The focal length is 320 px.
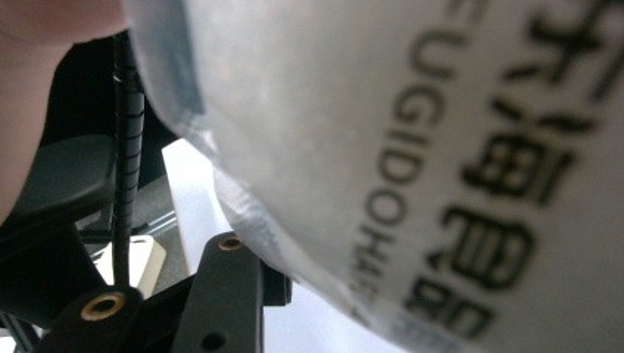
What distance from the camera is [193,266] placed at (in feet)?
0.84

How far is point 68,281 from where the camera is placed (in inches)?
9.60

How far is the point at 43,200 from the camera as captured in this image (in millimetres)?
209

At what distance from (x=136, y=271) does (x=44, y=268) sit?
0.95 metres

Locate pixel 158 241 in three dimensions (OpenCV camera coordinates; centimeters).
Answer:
(-58.9, 25.4, 122.6)

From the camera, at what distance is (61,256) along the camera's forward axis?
0.23 meters

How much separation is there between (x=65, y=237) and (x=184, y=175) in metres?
0.12

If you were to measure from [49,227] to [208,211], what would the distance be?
0.374ft

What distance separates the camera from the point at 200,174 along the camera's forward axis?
32.8 centimetres

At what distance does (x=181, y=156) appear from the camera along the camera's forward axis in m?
0.36

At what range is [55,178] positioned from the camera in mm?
222

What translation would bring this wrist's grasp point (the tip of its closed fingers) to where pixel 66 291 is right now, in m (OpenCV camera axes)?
(-0.198, 0.083, 0.133)

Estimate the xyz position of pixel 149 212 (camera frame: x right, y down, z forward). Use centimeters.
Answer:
(-68.8, 15.5, 135.4)

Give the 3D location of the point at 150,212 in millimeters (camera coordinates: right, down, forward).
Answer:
(-679, 154, 1349)

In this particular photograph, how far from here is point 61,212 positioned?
211 mm

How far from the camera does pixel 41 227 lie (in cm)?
21.0

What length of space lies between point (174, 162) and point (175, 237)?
0.98 m

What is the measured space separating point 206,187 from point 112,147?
91mm
